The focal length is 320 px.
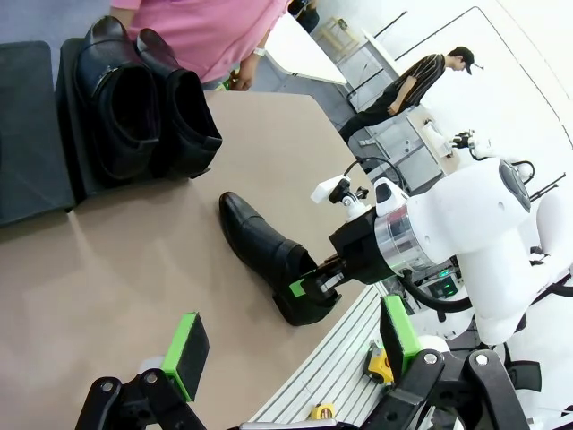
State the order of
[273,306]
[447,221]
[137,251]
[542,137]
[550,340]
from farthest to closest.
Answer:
[542,137]
[550,340]
[273,306]
[137,251]
[447,221]

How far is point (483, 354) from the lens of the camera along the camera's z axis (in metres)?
0.087

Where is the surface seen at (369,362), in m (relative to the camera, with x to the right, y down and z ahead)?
(0.233, 0.409, 0.860)

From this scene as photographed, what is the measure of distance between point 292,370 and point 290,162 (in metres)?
0.492

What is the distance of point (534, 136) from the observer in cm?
298.8

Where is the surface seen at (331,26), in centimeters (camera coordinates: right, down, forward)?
(63.5, -284.0, 416.6)

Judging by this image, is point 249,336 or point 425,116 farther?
point 425,116

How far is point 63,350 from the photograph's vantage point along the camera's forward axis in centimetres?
29.8

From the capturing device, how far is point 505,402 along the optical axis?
6.6 centimetres

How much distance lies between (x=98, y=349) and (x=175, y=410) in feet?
1.096

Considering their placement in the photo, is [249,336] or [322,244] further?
[322,244]

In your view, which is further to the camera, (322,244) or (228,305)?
(322,244)

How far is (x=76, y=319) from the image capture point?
12.92 inches

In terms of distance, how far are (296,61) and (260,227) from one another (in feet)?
3.078

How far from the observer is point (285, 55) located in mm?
1168

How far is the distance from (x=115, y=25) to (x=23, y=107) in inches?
7.55

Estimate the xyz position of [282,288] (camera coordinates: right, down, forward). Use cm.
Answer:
(-0.9, 11.0, 52.2)

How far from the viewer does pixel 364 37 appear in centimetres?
359.9

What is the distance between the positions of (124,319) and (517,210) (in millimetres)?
479

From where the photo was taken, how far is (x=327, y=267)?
44.3 cm

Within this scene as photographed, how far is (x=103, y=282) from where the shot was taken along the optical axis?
376 mm

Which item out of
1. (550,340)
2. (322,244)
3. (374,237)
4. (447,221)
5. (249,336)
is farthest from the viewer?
(550,340)

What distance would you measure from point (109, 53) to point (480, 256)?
1.738 ft
